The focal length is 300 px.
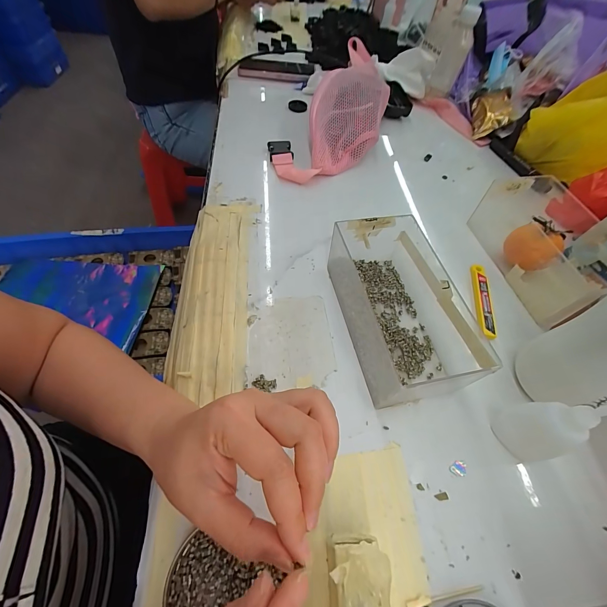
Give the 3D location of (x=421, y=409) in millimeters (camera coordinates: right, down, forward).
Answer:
(110, 99, 283)

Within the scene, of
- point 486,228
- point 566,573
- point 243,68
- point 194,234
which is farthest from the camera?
point 243,68

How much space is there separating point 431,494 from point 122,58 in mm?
1159

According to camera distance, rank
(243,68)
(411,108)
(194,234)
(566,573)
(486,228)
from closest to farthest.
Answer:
1. (566,573)
2. (194,234)
3. (486,228)
4. (411,108)
5. (243,68)

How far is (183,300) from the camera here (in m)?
0.330

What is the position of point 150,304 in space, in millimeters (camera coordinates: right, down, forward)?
(-319, 2, 632)

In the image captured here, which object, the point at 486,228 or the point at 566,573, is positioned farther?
the point at 486,228

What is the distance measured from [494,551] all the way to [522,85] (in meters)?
0.671

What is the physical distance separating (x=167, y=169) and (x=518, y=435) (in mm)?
1373

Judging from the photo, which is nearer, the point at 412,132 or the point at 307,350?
the point at 307,350

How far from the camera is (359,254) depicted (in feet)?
1.175

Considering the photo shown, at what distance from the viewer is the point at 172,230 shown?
2.239 feet

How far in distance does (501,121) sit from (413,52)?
9.51 inches

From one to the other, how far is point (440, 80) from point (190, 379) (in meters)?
0.760

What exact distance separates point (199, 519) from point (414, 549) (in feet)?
0.556

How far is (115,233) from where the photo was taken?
0.670 meters

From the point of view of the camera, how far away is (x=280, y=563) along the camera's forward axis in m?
0.143

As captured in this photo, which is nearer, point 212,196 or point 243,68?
point 212,196

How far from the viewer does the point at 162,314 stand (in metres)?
0.622

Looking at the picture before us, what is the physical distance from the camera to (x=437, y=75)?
2.071 feet

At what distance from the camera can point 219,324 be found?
1.006ft

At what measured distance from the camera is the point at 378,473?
0.251 meters

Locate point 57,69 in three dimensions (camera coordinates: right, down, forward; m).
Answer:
(-1.601, -1.523, 1.971)
